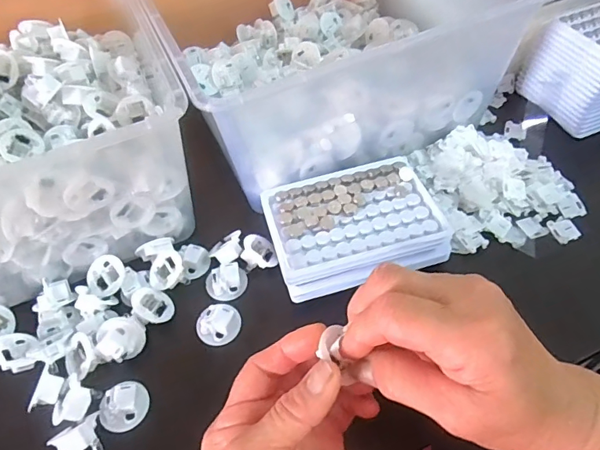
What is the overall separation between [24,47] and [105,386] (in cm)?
32.3

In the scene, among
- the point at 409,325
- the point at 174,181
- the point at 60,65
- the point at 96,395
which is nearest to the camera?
the point at 409,325

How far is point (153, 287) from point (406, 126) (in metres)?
0.254

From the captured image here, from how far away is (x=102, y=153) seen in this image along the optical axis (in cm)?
37.4

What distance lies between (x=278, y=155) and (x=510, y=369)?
0.260m

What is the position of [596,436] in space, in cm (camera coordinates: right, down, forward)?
(14.5, 10.3, 22.0)

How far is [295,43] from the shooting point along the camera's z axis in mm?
482

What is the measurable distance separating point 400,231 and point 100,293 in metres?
0.243

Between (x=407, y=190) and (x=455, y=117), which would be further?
(x=455, y=117)

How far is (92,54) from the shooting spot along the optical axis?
1.355 feet

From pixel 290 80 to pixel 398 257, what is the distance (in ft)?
0.701

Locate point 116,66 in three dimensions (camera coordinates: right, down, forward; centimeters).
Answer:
(-16.8, -14.5, 41.4)

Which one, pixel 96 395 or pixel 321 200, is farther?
pixel 321 200

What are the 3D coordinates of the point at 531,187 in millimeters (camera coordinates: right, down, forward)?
(201, -33, 393)

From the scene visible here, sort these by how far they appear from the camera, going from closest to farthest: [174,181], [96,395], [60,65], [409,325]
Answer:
[409,325]
[96,395]
[174,181]
[60,65]

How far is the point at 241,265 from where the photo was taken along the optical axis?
0.371 metres

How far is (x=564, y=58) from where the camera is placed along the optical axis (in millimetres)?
429

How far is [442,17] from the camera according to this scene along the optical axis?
0.489 metres

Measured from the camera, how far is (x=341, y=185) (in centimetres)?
37.8

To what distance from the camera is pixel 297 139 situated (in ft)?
1.313

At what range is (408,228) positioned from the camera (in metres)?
0.347

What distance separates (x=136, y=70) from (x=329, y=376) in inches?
13.11

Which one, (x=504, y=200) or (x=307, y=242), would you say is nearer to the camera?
(x=307, y=242)
